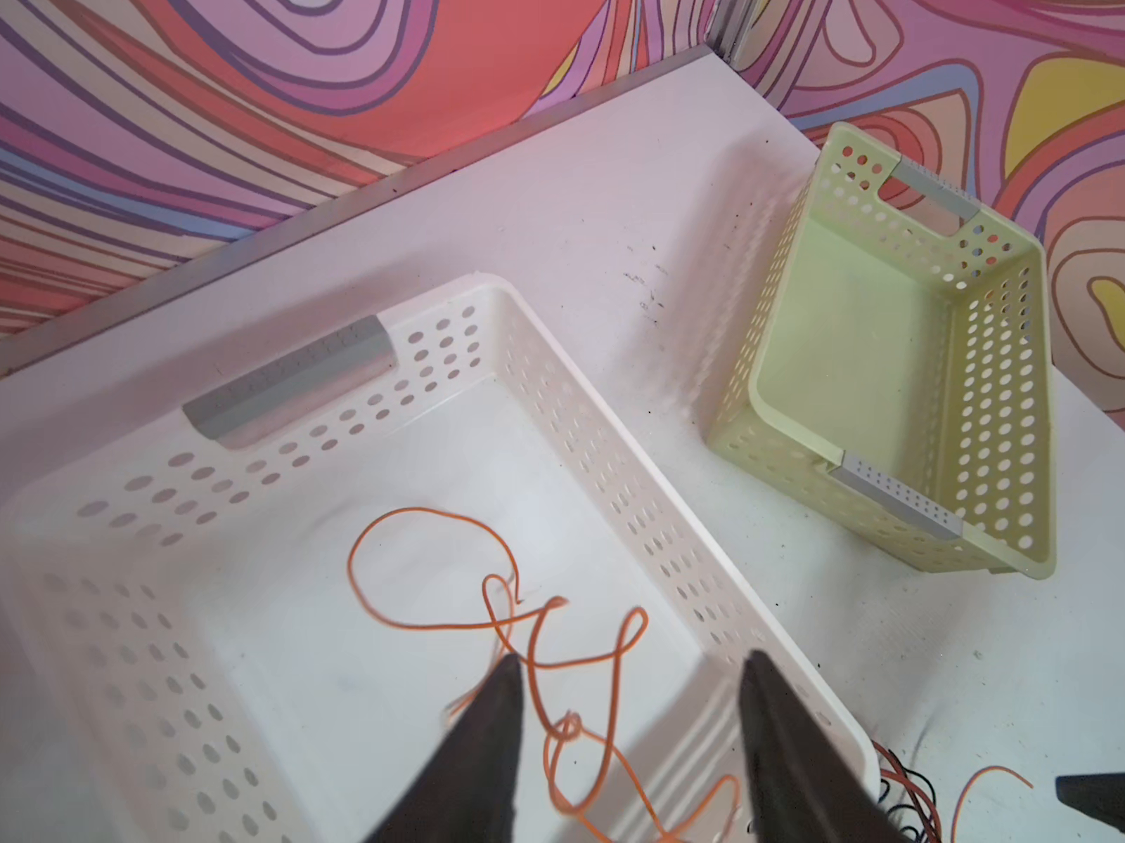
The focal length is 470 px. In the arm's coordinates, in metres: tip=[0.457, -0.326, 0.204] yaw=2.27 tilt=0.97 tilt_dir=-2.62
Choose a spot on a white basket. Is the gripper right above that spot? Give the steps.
White basket: at (252, 709)
Going straight down, the gripper lands at: (540, 680)
Offset right in the image ~ -0.130 m
Offset up in the image ~ -0.011 m
Image right, in the arm's axes = (cos(yaw), sin(yaw)) = (cos(2.27), sin(2.27)) = (-0.644, 0.765)
Image up, in the arm's axes = (-sin(yaw), cos(yaw)) = (-0.765, -0.644)
Move = offset right * image right + offset up * image up = -0.130 * (-0.644, 0.765) + (-0.011) * (-0.765, -0.644) = (0.092, -0.092) m
Target = tip + move = (0.457, -0.326) + (0.092, -0.092) = (0.549, -0.418) m
Distance to move = sqrt(0.092**2 + (-0.092)**2) = 0.130 m
Lined up (within 0.02 m)? 0.130 >= 0.02, so no
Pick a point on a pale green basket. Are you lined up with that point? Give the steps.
Pale green basket: at (884, 411)
Going straight down, the gripper lands at: (540, 680)
Offset right in the image ~ 0.269 m
Offset up in the image ~ 0.184 m
Image right, in the arm's axes = (cos(yaw), sin(yaw)) = (cos(2.27), sin(2.27)) = (-0.644, 0.765)
Image up, in the arm's axes = (-sin(yaw), cos(yaw)) = (-0.765, -0.644)
Move = offset right * image right + offset up * image up = 0.269 * (-0.644, 0.765) + 0.184 * (-0.765, -0.644) = (-0.314, 0.087) m
Target = tip + move = (0.457, -0.326) + (-0.314, 0.087) = (0.143, -0.239) m
Distance to move = sqrt((-0.314)**2 + 0.087**2) = 0.326 m
Lined up (within 0.02 m)? 0.326 >= 0.02, so no
